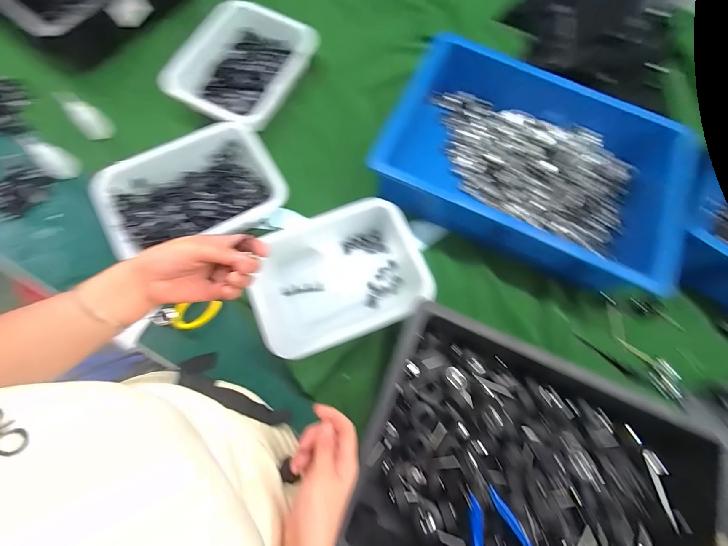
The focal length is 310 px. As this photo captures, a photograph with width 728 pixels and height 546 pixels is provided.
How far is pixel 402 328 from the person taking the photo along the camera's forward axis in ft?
1.480

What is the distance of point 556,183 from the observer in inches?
21.80

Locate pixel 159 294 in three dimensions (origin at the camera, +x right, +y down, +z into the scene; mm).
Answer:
(-195, 20, 299)

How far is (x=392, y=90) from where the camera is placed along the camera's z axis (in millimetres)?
634

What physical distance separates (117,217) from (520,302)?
65.7 cm

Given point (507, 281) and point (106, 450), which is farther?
point (507, 281)

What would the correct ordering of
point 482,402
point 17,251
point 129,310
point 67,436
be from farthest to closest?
point 17,251 > point 482,402 > point 129,310 > point 67,436

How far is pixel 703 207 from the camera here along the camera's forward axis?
46.4cm

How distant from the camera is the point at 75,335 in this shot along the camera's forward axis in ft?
0.942

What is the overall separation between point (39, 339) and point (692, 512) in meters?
0.843

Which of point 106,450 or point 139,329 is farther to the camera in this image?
point 139,329

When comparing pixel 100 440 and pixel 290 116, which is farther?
pixel 290 116

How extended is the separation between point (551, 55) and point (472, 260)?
1.526 ft

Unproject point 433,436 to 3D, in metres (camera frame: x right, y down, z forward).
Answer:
(0.098, 0.229, 0.441)

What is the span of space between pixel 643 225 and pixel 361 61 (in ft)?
2.012

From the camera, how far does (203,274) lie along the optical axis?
1.044 ft

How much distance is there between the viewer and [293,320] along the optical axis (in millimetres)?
504

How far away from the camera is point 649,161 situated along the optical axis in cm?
54.6

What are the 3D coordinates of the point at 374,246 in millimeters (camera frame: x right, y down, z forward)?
(18, -46, 544)

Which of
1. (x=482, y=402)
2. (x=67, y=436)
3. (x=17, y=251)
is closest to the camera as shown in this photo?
(x=67, y=436)

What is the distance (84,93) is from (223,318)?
1.668 feet

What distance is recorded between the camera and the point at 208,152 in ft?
1.780

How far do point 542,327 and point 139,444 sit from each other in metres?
0.554
